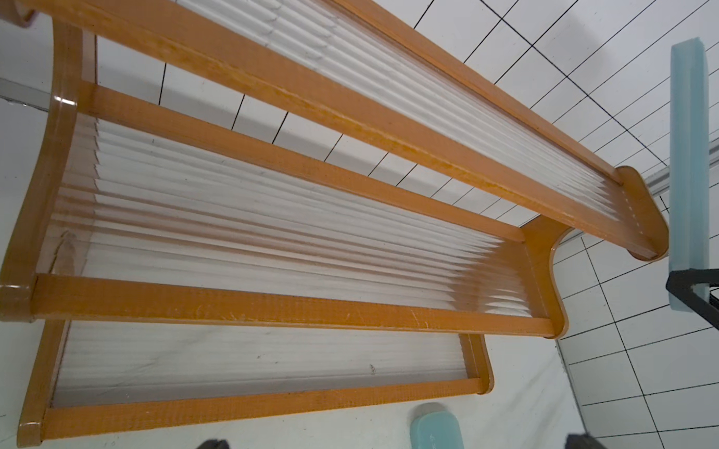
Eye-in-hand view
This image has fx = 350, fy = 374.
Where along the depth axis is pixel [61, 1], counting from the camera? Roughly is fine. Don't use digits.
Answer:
eleven centimetres
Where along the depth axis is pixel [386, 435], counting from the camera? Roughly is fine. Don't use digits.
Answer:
forty-one centimetres
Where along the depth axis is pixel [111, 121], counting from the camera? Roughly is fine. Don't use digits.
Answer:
twenty-five centimetres
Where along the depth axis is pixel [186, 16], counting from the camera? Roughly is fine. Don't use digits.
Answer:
thirteen centimetres
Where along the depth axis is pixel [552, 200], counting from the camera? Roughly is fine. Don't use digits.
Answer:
twenty-four centimetres
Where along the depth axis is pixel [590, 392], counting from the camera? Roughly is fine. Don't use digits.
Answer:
sixty-five centimetres
